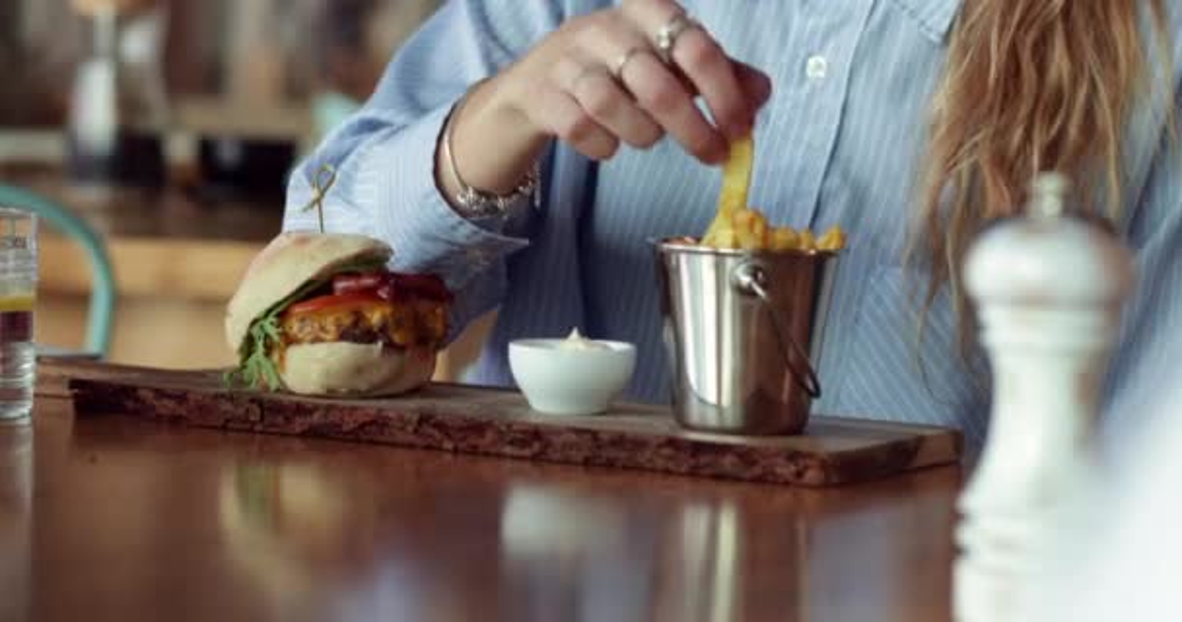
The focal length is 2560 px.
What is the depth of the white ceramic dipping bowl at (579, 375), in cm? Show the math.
Opposite edges: (509, 366), (634, 366)
True span ≈ 6.0 cm
Span in the image = 634 − 509 = 125 px
Distance = focal length × true span / span in the image = 2560 × 6.0 / 125 = 122.9 cm
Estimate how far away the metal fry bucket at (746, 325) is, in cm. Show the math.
Opposite edges: (746, 249), (746, 435)
True span ≈ 8.6 cm
Span in the image = 435 − 249 = 186 px
Distance = focal length × true span / span in the image = 2560 × 8.6 / 186 = 118.4 cm
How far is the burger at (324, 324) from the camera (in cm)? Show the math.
Opposite edges: (225, 314), (449, 314)
True span ≈ 11.3 cm
Span in the image = 449 − 225 = 224 px
Distance = focal length × true span / span in the image = 2560 × 11.3 / 224 = 129.1 cm
